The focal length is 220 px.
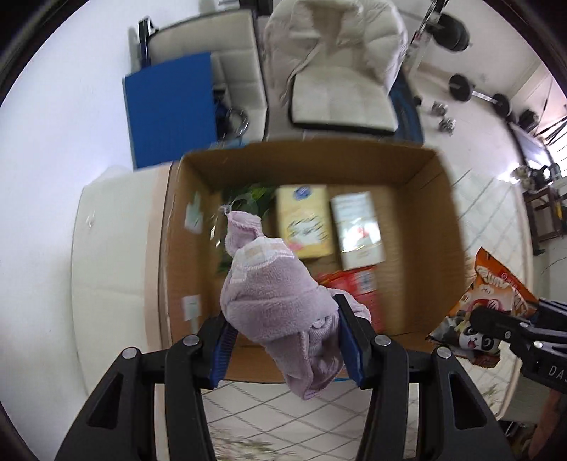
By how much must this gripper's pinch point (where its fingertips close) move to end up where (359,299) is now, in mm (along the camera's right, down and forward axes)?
(96, 43, 133)

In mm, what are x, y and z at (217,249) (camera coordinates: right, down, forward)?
(-101, 14, 311)

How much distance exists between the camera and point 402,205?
31.1 cm

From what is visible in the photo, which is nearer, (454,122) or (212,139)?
(212,139)

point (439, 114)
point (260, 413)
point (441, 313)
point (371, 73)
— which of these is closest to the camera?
point (441, 313)

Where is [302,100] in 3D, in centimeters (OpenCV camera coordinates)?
(6.6, -54.1, 71.2)

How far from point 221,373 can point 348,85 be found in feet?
3.332

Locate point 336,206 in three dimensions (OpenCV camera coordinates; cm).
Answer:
(7.2, -4.7, 30.0)

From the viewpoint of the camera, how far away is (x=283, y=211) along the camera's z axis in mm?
271

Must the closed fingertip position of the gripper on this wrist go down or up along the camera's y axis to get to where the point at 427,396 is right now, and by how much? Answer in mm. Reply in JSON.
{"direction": "down", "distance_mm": 22}

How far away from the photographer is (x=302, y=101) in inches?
27.98

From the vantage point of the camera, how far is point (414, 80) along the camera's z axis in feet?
4.090

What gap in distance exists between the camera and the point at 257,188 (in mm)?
287

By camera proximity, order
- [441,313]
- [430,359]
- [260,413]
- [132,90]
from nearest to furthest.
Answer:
[430,359] < [441,313] < [260,413] < [132,90]

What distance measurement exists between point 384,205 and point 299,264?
0.274 meters

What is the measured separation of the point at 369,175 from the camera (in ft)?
0.980

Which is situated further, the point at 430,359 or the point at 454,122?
the point at 454,122

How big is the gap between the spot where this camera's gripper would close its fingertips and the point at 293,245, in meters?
0.138

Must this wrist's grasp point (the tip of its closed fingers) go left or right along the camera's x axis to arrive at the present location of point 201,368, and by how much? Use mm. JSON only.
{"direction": "left", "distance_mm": 30}

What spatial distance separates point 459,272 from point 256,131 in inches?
28.46

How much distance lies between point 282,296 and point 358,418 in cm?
35.6

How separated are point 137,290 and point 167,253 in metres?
0.189

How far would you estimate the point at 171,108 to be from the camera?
0.512 metres

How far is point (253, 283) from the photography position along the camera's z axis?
0.082 meters

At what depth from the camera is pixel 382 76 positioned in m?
0.679

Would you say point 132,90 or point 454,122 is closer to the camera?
point 132,90

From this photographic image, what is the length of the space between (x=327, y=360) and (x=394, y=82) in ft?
5.237
